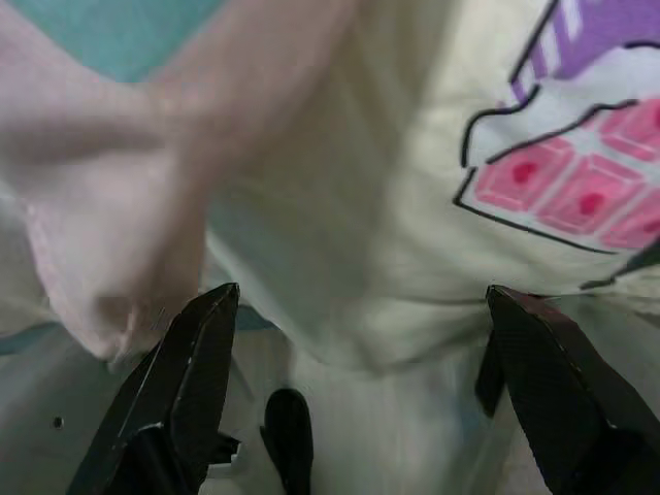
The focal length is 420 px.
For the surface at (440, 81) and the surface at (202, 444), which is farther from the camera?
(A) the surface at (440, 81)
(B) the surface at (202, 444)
(A)
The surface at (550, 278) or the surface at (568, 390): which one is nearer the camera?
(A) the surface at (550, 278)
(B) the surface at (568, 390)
(B)
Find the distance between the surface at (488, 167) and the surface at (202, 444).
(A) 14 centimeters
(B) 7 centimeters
(A)
